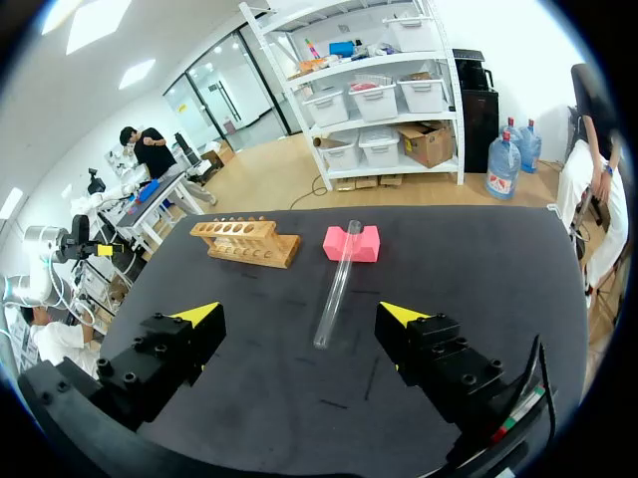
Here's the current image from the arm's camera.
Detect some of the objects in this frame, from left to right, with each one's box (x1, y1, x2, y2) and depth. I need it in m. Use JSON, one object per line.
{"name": "wooden test tube rack", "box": [190, 218, 300, 269], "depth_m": 0.415}
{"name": "white plastic bin", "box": [303, 87, 349, 126], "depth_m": 1.255}
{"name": "white metal shelf", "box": [310, 99, 457, 136], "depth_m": 1.275}
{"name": "white plastic bin", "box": [319, 129, 362, 170], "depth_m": 1.549}
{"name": "pink block", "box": [323, 226, 380, 262], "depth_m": 0.293}
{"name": "white metal shelf", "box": [327, 152, 459, 179], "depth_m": 1.397}
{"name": "cardboard box", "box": [336, 178, 356, 191], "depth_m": 1.794}
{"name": "white plastic bin", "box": [349, 84, 398, 121], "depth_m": 1.059}
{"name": "cardboard box", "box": [356, 176, 378, 189], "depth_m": 1.671}
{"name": "white plastic bin", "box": [359, 126, 399, 167], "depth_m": 1.343}
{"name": "cardboard box", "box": [380, 174, 403, 186], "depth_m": 1.572}
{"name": "cardboard box", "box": [396, 121, 453, 168], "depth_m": 1.165}
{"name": "white plastic bin", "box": [397, 79, 447, 113], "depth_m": 0.940}

